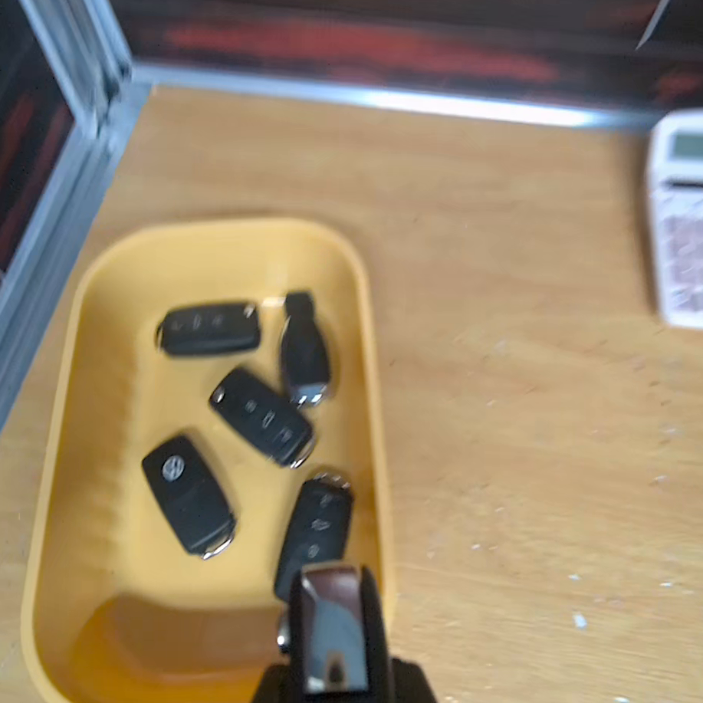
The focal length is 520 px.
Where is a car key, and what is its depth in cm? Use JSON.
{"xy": [179, 474], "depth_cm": 29.4}
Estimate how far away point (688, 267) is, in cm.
34.4
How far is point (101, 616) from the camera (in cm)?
27.1
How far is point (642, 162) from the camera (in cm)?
40.5
